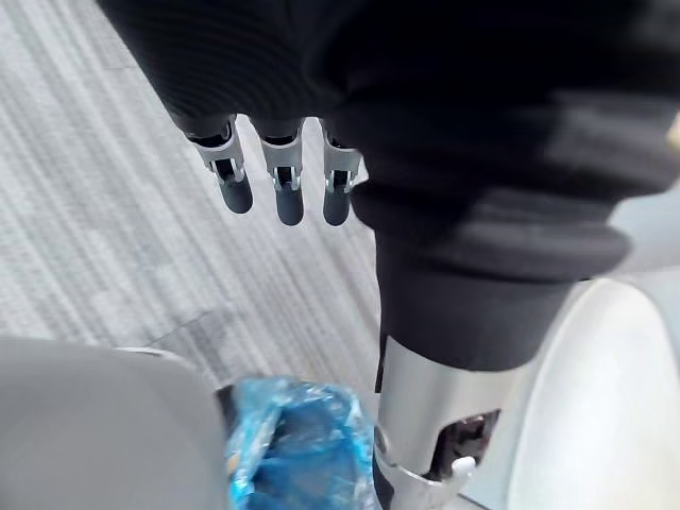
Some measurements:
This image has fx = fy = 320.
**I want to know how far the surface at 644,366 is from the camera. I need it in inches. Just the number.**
20.4

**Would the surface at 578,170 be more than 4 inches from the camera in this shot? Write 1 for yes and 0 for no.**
0

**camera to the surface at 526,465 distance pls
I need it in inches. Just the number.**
18.7

